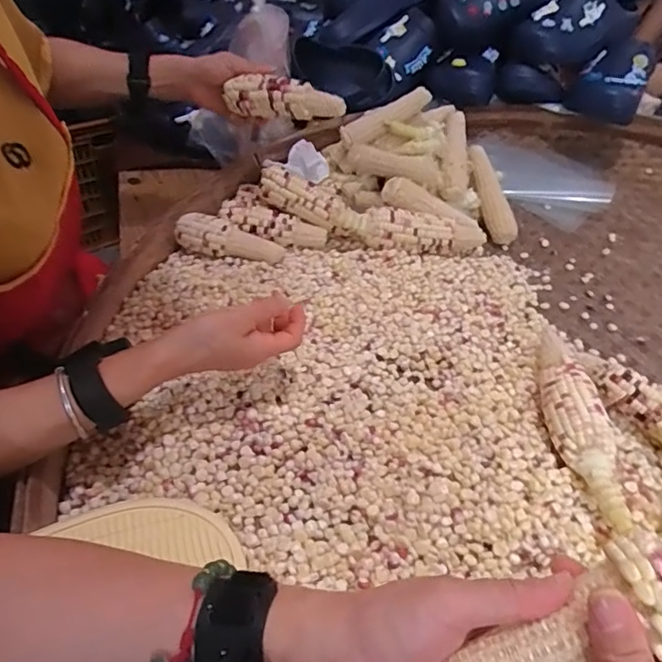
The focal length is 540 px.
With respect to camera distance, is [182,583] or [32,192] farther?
[32,192]

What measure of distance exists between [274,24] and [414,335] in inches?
17.84

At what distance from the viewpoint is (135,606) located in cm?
28.4

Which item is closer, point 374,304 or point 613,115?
point 374,304

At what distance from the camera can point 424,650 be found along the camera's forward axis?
0.250 m

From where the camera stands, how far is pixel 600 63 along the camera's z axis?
0.965 metres

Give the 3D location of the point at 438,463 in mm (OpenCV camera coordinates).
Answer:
(94, 116, 473)

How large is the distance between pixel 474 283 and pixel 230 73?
15.62 inches

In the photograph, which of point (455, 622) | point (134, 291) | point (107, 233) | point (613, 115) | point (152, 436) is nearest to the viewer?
point (455, 622)

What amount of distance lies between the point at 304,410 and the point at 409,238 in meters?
0.300

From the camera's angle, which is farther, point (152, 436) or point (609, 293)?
point (609, 293)

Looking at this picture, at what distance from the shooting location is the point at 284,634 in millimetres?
269

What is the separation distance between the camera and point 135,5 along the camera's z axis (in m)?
1.313

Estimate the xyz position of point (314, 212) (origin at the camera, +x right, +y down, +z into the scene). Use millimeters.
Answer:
(-22, -155, 710)

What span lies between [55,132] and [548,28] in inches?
32.97

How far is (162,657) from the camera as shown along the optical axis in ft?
0.882

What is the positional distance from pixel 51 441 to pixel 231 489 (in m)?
0.144

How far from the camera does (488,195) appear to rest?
80.1cm

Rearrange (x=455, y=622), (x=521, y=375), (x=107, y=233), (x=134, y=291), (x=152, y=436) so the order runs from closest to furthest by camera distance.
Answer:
1. (x=455, y=622)
2. (x=152, y=436)
3. (x=521, y=375)
4. (x=134, y=291)
5. (x=107, y=233)

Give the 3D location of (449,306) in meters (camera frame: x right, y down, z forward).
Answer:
(0.139, -0.028, 0.640)

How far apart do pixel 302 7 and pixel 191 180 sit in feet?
1.731

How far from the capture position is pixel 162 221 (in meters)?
0.672

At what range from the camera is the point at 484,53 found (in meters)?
0.952
